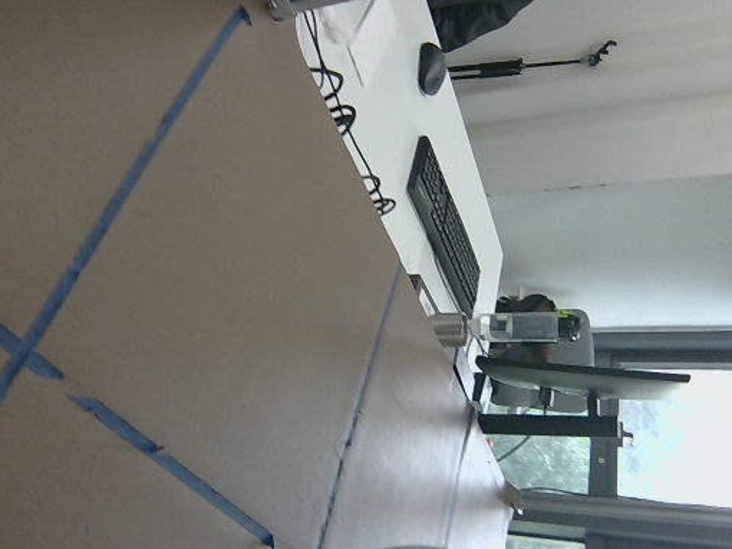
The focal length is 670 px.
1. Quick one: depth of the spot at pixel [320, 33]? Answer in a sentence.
The estimated depth of the spot at pixel [320, 33] from the camera is 0.872 meters.
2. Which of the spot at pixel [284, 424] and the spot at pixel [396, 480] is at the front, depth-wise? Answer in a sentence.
Looking at the spot at pixel [284, 424] and the spot at pixel [396, 480], what sits nearer the lens is the spot at pixel [284, 424].
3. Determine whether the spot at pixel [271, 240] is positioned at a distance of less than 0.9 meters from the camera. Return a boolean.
true
